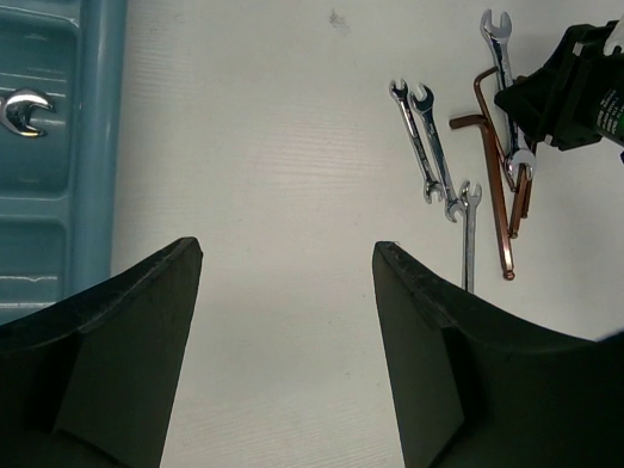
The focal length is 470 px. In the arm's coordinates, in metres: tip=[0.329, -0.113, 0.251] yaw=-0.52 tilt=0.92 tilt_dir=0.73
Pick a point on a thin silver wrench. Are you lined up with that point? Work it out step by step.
Thin silver wrench: pixel (424, 105)
Where the gripper would land if lowered vertically: (183, 209)
Error right in the picture ≈ 0.217 m
Error up in the picture ≈ 0.093 m
Picture right, in the arm's axes = (cos(yaw), sin(yaw)) = (cos(-0.52), sin(-0.52)) = (0.868, -0.497)
Picture up, in the arm's axes = (-sin(yaw), cos(yaw)) = (0.497, 0.868)
Move = error right × picture right + error up × picture up = 0.217 × (0.868, -0.497) + 0.093 × (0.497, 0.868) = (0.235, -0.027) m
New position = tip + move = (0.329, -0.113) + (0.235, -0.027) = (0.564, -0.140) m
Distance to move = √(0.235² + (-0.027)²) = 0.237 m
Lined up (within 0.02 m)? 0.237 ≥ 0.02, so no
